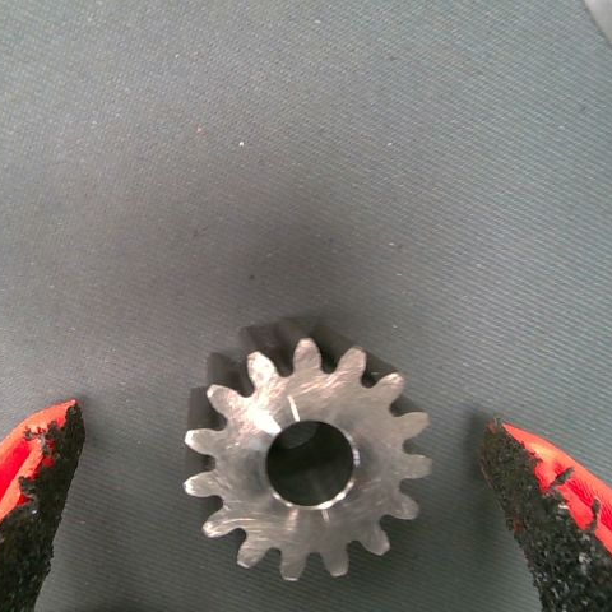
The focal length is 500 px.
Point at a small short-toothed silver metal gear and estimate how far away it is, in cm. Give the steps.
Location: (334, 398)
Edges: (307, 338), (307, 555)
Size in the image = 555 - 338 = 217 px
Physical size ≈ 3.7 cm
Depth = focal length · physical size / size in the image = 500 · 3.7 / 217 = 8.5 cm
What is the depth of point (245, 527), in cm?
8.3
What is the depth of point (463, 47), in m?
0.100
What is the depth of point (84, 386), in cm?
10.4
